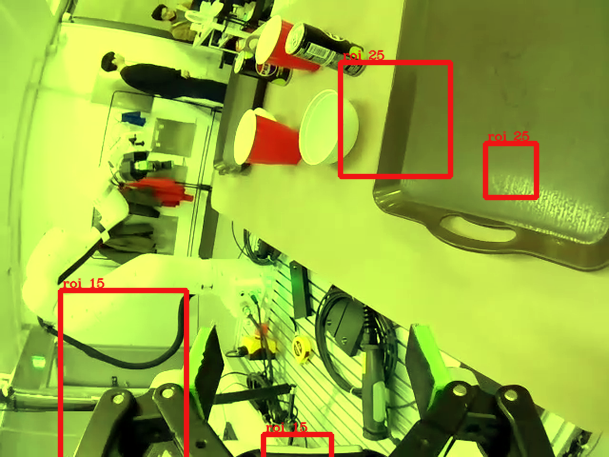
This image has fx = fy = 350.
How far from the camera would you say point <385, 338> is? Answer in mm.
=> Around 586mm
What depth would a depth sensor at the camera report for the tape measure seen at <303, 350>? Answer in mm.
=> Around 811mm
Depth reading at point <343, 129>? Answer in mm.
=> Around 464mm
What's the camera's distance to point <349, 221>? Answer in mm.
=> Around 489mm
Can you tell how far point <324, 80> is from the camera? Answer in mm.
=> Around 575mm
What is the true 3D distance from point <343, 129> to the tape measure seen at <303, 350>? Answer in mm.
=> Around 554mm
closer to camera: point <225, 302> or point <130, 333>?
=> Point <225, 302>
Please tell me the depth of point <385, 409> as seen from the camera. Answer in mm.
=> Around 547mm
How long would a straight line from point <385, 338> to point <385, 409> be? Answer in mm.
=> Around 130mm
